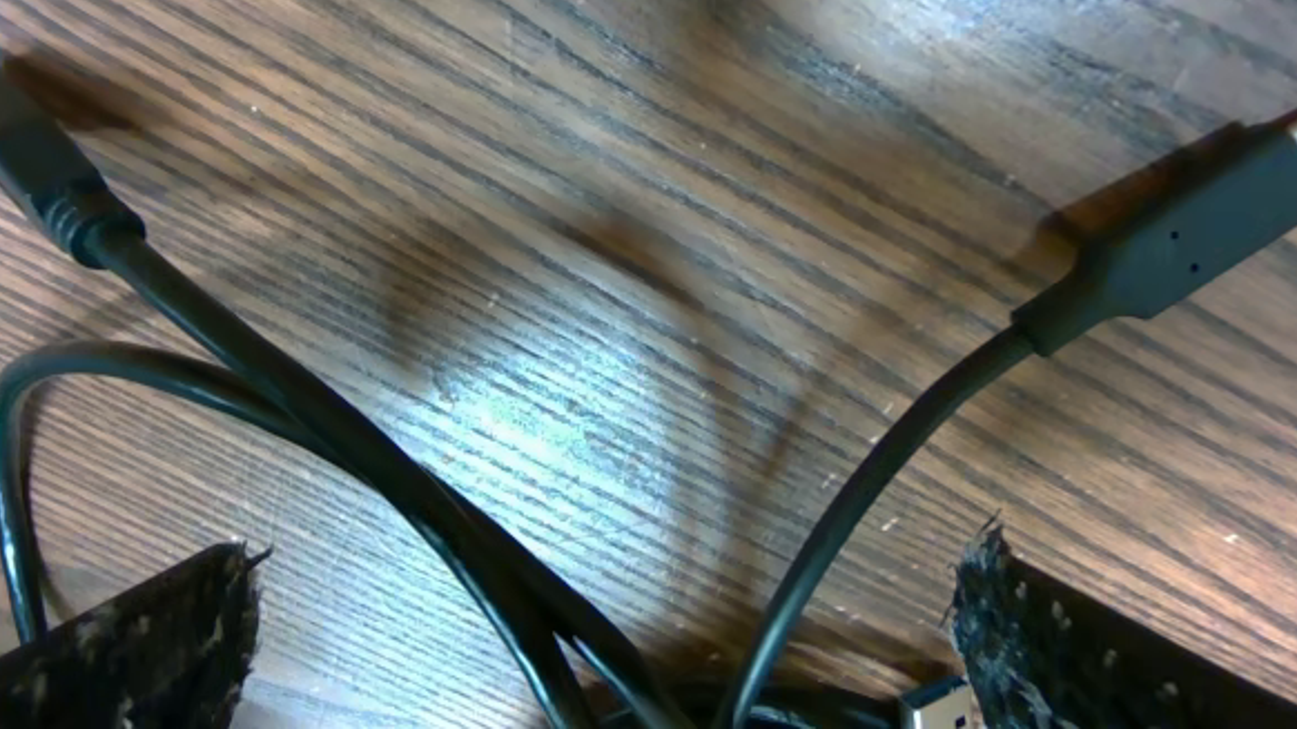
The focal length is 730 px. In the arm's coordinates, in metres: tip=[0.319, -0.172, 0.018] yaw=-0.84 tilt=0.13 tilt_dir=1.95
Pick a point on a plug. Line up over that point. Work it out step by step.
Plug: pixel (1220, 217)
Where the gripper would land: (625, 471)
Gap right in the picture: about 0.072 m
Gap up in the picture: about 0.048 m
Picture right, in the arm's axes = (cos(yaw), sin(yaw)) = (cos(-0.84), sin(-0.84)) = (0.667, -0.745)
Picture up, in the arm's axes = (-sin(yaw), cos(yaw)) = (0.745, 0.667)
Move = gap right * picture right + gap up * picture up = 0.072 * (0.667, -0.745) + 0.048 * (0.745, 0.667) = (0.084, -0.022) m
Target = tip + move = (0.319, -0.172) + (0.084, -0.022) = (0.403, -0.194) m
Length of the move = sqrt(0.084^2 + (-0.022)^2) = 0.087 m
Lined up already (within 0.02 m)? 0.087 >= 0.02, so no
